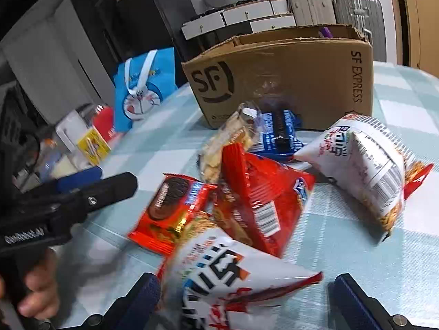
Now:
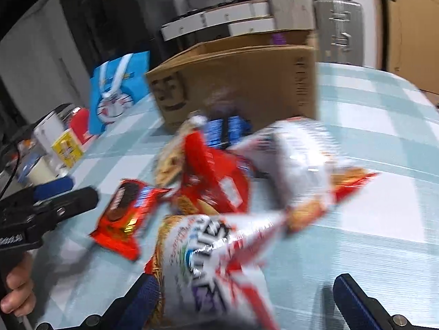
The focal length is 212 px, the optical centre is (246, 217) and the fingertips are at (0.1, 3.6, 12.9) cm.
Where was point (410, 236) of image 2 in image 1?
out of view
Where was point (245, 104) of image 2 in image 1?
[295, 98]
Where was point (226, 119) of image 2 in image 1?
[279, 112]
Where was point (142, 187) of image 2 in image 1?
[192, 183]
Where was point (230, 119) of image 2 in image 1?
[284, 113]
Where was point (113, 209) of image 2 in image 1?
[157, 206]
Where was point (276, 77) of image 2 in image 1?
[332, 71]
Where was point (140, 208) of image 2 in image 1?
[192, 206]
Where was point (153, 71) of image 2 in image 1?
[192, 61]
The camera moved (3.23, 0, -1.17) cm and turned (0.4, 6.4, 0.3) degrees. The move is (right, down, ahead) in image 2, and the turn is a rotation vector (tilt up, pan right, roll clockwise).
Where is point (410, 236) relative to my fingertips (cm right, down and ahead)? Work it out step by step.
Same point in image 1: out of view, so can't triangulate
Estimated depth ≈ 14.0 cm
Right of the camera ≈ 14.0 cm
Down from the camera ≈ 1.7 cm
From the fingertips = (right, down, depth) - fingertips = (14.0, 1.7, 14.0) - (0.1, 3.6, 12.9) = (13.9, -1.9, 1.1) cm
Between the fingers? no
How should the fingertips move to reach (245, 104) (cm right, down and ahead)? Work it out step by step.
Same point in image 1: (295, 98)
Lens distortion: too large to triangulate
Estimated depth ≈ 22.2 cm
Right of the camera ≈ -0.2 cm
Down from the camera ≈ -13.1 cm
From the fingertips = (right, down, depth) - fingertips = (-0.2, -13.1, 22.2) - (0.1, 3.6, 12.9) = (-0.3, -16.7, 9.3) cm
Between the fingers? no
